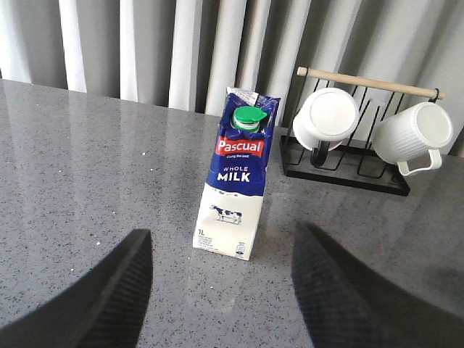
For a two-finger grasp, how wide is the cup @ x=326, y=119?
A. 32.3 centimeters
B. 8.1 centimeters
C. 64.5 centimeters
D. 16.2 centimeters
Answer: B. 8.1 centimeters
